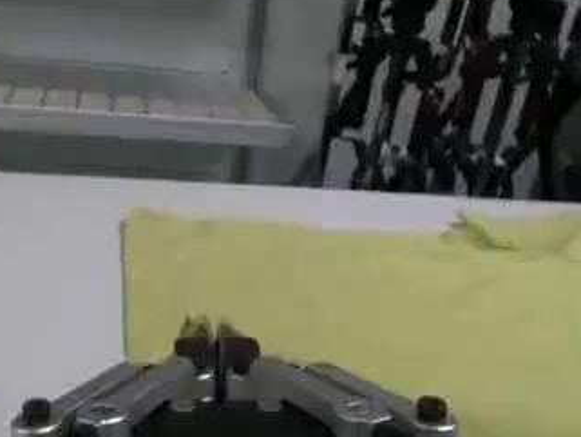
Of the T-shirt at column 502, row 330 and the point at column 469, row 104, the one with the larger depth is the point at column 469, row 104.
As far as I can tell, the point at column 232, row 26 is 1291 mm from the camera.
The distance between the lens and the point at column 529, row 379 is 358 mm.
The nearer to the camera, of the point at column 200, row 49 and the point at column 129, row 294, is the point at column 129, row 294.
